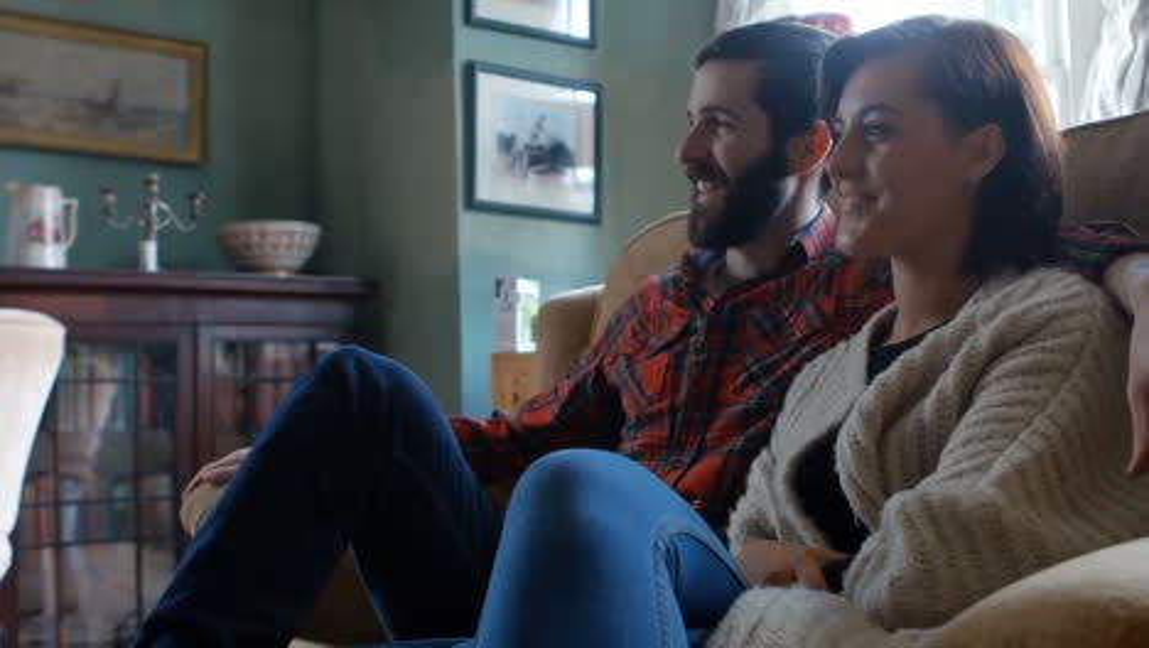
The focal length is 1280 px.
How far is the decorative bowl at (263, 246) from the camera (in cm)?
304.7
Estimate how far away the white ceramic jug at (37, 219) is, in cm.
276.4
